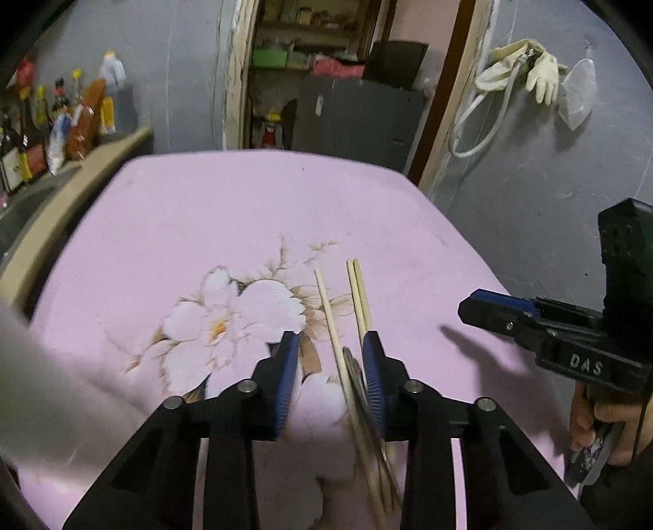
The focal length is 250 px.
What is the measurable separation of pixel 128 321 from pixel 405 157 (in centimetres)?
133.9

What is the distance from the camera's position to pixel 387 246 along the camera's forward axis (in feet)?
0.779

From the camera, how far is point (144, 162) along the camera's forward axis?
0.278 meters

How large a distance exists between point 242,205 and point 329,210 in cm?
9.0

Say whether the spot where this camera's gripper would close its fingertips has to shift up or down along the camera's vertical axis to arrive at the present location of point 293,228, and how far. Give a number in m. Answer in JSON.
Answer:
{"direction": "up", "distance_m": 0.077}

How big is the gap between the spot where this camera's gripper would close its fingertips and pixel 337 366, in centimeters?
3.1

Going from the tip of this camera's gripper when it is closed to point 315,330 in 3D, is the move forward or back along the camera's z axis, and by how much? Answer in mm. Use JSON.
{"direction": "forward", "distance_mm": 34}

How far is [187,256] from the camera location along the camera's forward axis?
182mm

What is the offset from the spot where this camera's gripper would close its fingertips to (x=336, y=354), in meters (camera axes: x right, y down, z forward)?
(0.006, 0.016, 0.025)

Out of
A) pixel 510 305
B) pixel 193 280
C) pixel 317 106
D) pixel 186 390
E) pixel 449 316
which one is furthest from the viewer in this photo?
pixel 317 106

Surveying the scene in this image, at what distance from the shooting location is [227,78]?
0.452 metres

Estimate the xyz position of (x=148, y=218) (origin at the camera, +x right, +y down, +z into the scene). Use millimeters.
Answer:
(-182, -58, 202)

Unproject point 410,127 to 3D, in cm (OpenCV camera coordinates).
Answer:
(41.3, -73.4, 104.3)

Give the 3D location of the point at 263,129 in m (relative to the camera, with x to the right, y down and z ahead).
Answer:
(-0.429, -0.974, 1.431)

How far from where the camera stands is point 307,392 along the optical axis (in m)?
0.133

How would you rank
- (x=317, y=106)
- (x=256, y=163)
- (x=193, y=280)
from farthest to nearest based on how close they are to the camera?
(x=317, y=106), (x=256, y=163), (x=193, y=280)

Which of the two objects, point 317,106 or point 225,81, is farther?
point 317,106

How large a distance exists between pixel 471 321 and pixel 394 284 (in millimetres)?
75

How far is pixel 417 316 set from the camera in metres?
0.186

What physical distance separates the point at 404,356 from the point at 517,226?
75.8cm

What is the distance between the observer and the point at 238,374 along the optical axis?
129 mm

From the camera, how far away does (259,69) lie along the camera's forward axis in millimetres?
1270

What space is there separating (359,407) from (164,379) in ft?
0.388

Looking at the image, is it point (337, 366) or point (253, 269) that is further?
point (253, 269)

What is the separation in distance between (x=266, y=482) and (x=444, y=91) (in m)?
1.056

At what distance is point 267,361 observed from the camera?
3.80 inches

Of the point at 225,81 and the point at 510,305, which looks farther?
the point at 225,81
